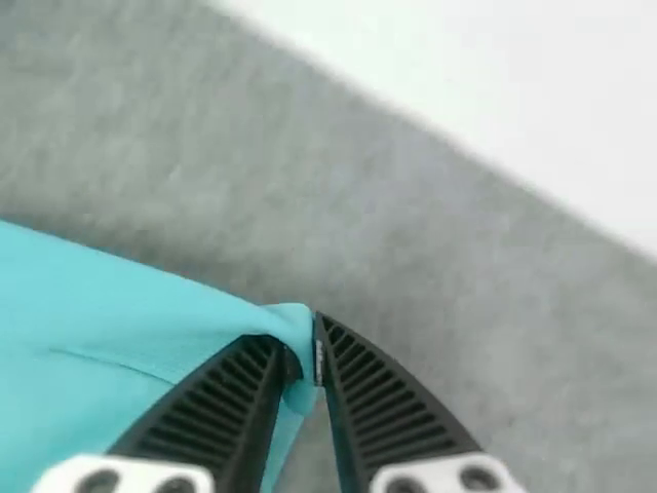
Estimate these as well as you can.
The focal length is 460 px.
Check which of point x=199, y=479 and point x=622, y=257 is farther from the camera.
Point x=622, y=257.
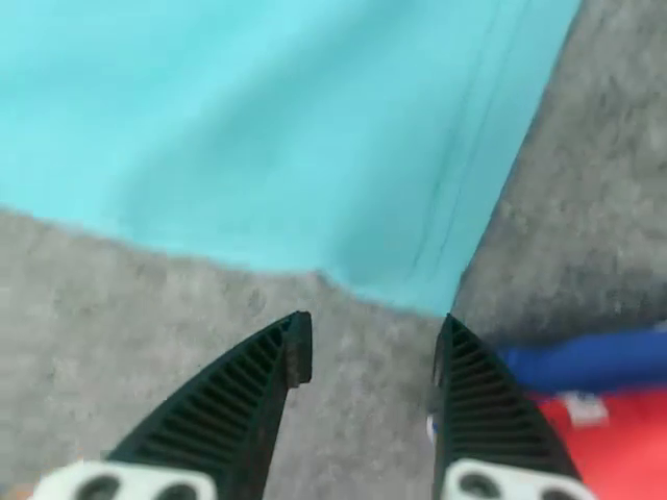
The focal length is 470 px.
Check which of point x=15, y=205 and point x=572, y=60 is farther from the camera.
Point x=15, y=205.
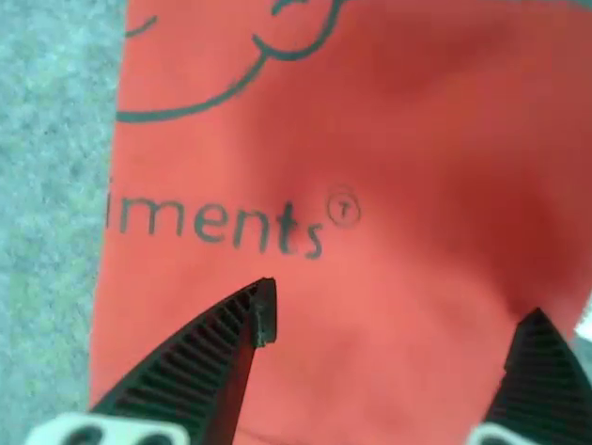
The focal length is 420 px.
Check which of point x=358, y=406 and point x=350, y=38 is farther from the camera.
Point x=358, y=406.
